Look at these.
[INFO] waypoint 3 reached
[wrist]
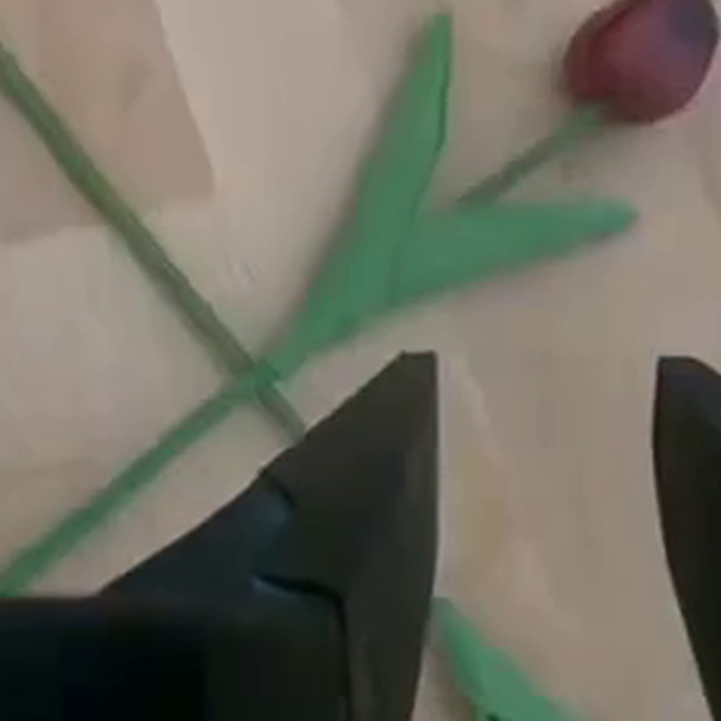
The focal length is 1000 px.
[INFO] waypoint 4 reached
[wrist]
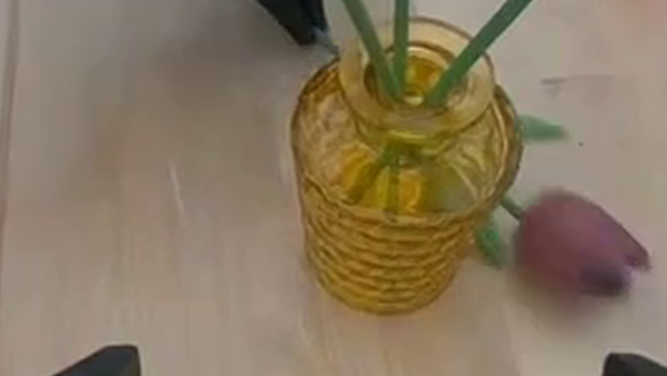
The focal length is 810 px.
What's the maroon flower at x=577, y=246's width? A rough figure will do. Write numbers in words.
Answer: Forty-five millimetres
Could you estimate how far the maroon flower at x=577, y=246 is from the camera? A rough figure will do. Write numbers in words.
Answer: Two hundred ninety-nine millimetres
